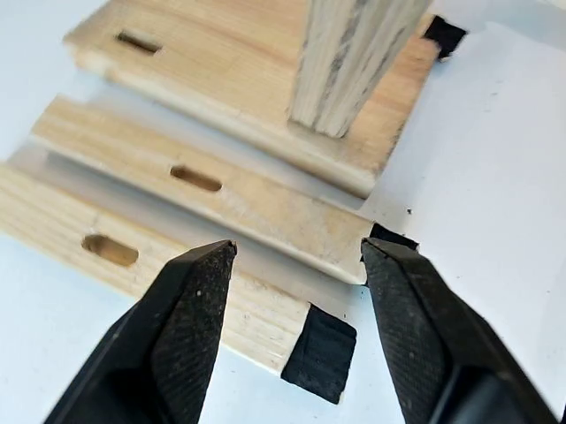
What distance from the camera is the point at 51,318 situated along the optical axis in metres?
0.15

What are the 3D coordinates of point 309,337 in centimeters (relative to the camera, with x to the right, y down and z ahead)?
(1.0, 5.7, 14.0)

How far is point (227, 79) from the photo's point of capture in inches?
7.11

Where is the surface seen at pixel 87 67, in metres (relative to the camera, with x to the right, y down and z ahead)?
(-0.152, -0.121, 0.200)

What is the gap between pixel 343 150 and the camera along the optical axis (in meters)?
0.17

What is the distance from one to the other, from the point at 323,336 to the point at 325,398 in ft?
0.10

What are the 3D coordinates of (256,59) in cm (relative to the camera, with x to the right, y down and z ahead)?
(-2.3, -11.8, 18.7)

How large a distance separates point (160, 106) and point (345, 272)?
7.07 inches

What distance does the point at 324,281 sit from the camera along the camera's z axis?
16.0cm

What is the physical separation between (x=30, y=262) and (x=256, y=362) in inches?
5.75

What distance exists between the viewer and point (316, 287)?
0.519 ft

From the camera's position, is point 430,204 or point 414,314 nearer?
point 414,314

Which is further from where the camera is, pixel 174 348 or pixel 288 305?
pixel 288 305

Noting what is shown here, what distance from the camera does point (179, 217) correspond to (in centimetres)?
17.0

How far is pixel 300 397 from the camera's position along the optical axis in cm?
13.8

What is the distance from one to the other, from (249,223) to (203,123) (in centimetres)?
9.2

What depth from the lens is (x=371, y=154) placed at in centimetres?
16.7

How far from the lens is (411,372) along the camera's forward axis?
64 millimetres

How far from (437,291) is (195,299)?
5.9cm

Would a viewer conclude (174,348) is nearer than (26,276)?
Yes

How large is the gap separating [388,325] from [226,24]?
227 mm
